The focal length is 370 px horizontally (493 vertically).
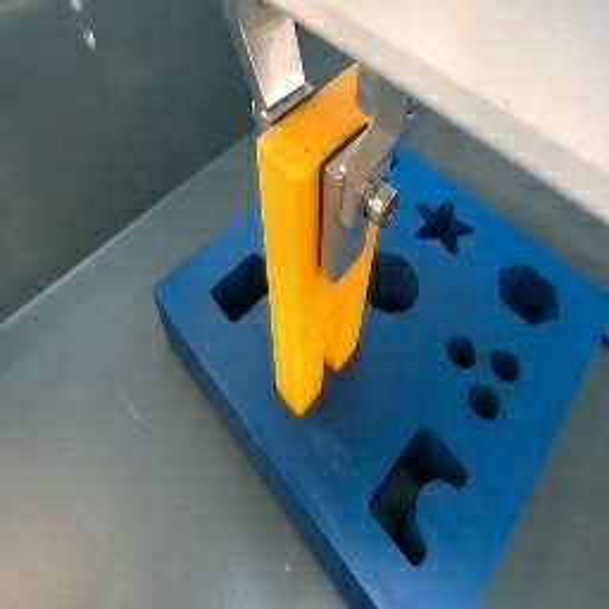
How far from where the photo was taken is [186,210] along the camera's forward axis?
0.361 meters

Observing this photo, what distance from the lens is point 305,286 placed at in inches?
5.91

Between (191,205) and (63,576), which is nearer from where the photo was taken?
(63,576)

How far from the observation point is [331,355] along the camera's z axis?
21.6 centimetres

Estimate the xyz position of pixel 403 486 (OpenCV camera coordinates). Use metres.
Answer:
(0.068, 0.088, 0.238)

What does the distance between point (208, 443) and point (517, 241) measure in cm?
25.1

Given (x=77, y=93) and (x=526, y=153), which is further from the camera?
(x=77, y=93)

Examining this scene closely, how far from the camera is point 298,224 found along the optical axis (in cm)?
12.7

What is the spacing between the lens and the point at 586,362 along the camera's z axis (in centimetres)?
22.8

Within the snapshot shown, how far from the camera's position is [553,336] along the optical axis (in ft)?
0.778

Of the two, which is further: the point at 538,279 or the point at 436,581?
the point at 538,279

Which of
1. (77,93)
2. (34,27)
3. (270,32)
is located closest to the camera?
(270,32)

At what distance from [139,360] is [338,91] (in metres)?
0.221

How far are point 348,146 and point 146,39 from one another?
0.280 metres

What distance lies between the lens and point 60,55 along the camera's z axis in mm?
279

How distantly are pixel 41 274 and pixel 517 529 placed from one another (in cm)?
38.0

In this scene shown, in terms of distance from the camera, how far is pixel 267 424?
207 mm

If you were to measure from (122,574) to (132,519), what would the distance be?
0.023 meters

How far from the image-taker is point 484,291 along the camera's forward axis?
0.254 metres

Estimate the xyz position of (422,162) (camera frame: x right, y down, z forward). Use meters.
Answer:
(0.107, -0.092, 0.319)

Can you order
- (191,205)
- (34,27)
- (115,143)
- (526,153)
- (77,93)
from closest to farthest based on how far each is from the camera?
1. (526,153)
2. (34,27)
3. (77,93)
4. (115,143)
5. (191,205)

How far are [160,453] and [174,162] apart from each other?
0.716 feet

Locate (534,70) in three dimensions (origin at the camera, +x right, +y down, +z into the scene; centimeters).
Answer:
(3.9, -2.9, 6.1)
